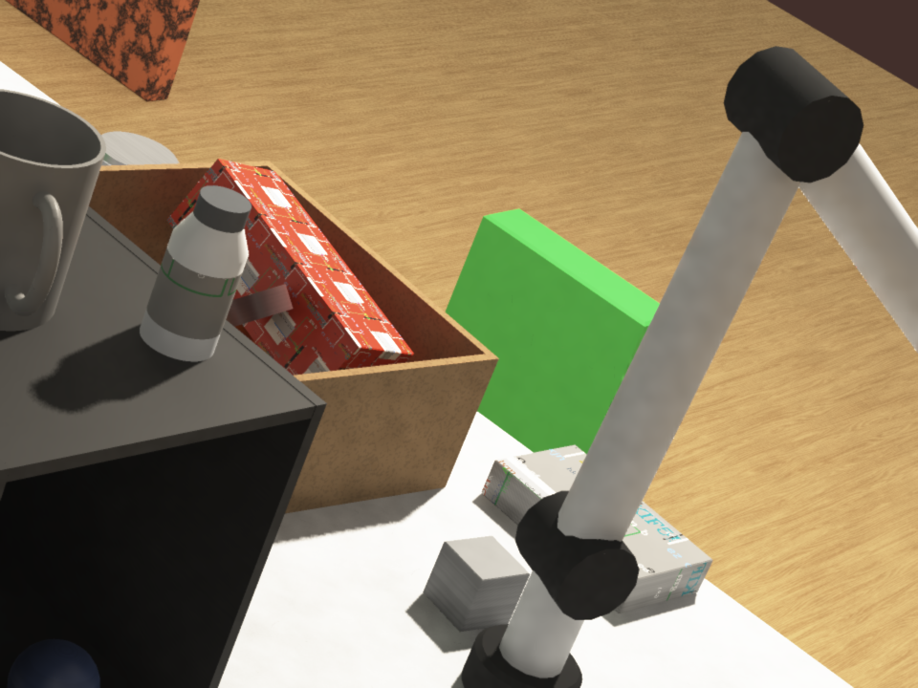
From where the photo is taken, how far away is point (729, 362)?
4.514 meters

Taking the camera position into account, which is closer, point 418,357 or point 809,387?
point 418,357

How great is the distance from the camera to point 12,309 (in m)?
1.322

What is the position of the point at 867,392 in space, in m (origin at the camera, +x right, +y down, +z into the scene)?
(0.771, 0.091, 4.620)

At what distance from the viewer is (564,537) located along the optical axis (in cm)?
160.9

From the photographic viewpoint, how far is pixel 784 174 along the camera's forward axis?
149.1 cm

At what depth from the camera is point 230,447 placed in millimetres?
1447

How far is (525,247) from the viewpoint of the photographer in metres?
3.244

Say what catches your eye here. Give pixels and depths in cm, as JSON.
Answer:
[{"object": "box", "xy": [311, 277], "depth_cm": 183.0}]

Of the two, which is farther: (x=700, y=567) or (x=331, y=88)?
(x=331, y=88)

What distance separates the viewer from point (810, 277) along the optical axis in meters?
5.027

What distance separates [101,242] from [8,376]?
0.634ft

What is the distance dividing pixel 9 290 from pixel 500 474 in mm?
647

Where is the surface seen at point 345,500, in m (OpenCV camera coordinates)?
(-0.085, 0.117, 1.828)

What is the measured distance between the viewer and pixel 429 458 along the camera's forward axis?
186.9 cm

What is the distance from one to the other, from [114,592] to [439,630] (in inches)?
11.16

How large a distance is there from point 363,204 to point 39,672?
10.340 feet

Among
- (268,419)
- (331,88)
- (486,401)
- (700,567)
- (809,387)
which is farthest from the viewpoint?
(331,88)
